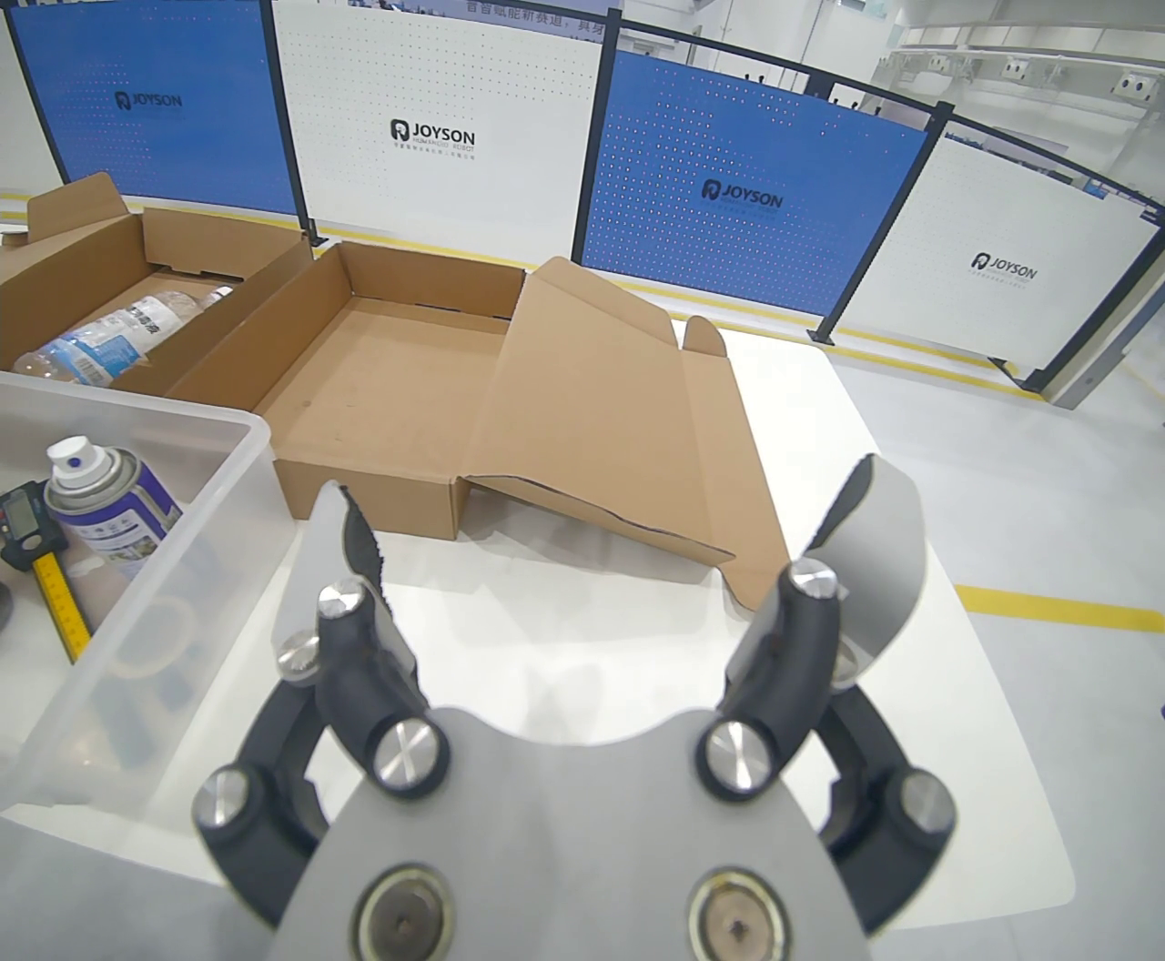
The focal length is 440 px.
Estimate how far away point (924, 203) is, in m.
2.006
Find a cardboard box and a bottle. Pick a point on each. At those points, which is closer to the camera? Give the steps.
Cardboard box: at (390, 375), depth ≈ 43.0 cm
Bottle: at (115, 345), depth ≈ 31.3 cm
Depths: 31.3 < 43.0
Closer: bottle
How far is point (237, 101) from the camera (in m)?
1.942
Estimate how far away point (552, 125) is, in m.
1.965
